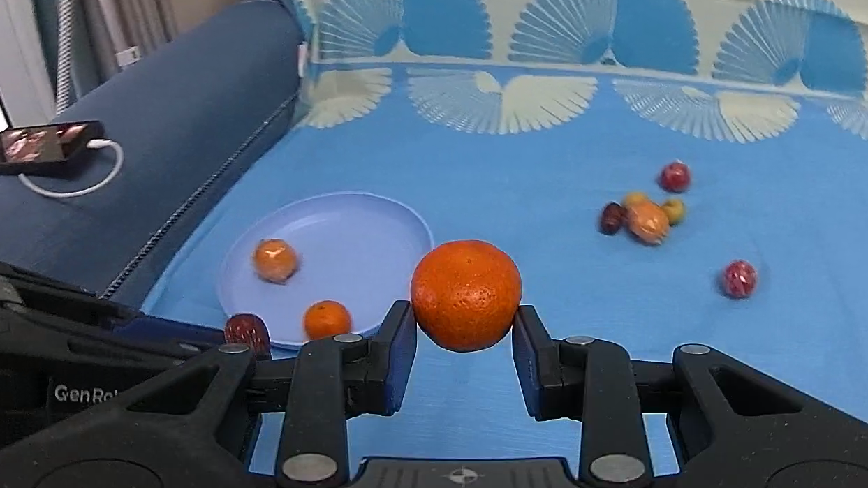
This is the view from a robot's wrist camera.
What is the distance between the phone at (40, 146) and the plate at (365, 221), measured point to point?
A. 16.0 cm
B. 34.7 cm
B
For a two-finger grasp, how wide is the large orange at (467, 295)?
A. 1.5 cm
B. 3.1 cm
B
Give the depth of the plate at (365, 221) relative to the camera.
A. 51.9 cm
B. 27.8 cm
A
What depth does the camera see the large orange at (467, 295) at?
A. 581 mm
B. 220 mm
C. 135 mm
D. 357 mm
C
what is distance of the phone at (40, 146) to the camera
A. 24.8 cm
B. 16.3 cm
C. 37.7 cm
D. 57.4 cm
C
